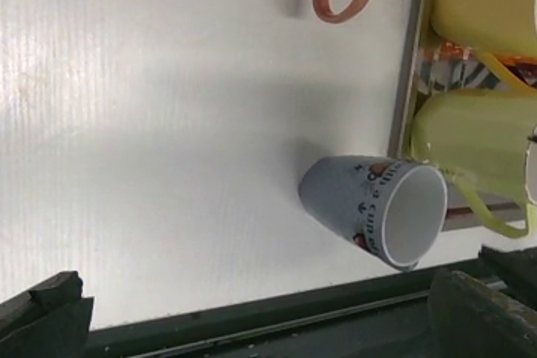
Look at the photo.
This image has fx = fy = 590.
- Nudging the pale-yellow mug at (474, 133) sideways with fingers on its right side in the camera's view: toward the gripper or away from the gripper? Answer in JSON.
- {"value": "toward the gripper"}
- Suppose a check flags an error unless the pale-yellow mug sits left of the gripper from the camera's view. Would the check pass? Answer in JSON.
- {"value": "no"}
